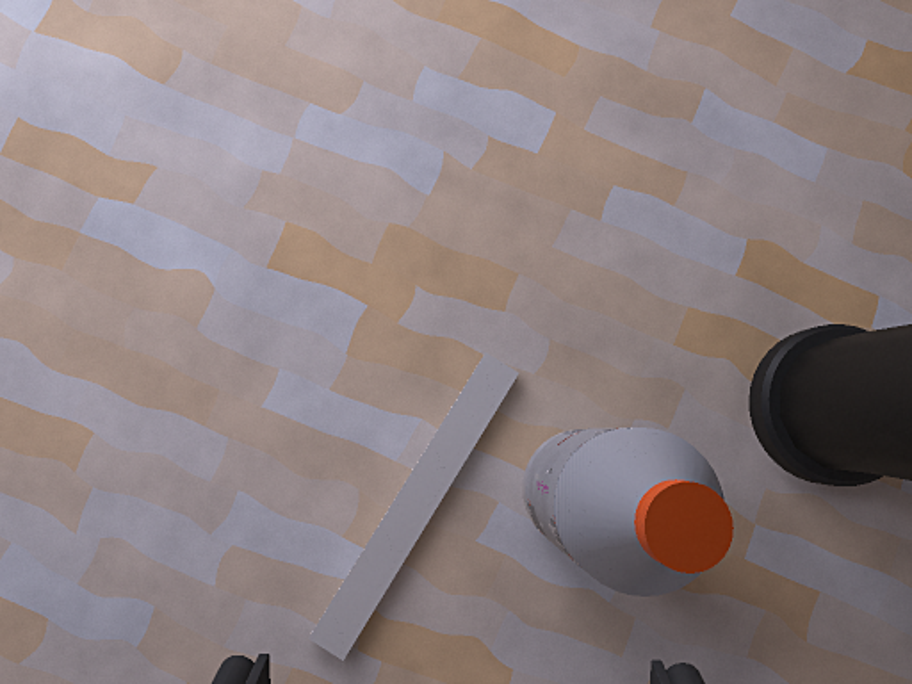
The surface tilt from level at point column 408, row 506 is 0 deg.
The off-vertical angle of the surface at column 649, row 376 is 90 deg.
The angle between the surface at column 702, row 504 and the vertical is 90 deg.
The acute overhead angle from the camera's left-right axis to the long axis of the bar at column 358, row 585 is 58 deg.
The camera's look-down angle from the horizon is 83 deg.
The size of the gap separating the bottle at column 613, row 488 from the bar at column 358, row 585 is 3 centimeters.
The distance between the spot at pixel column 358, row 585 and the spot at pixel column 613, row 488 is 19 centimeters.
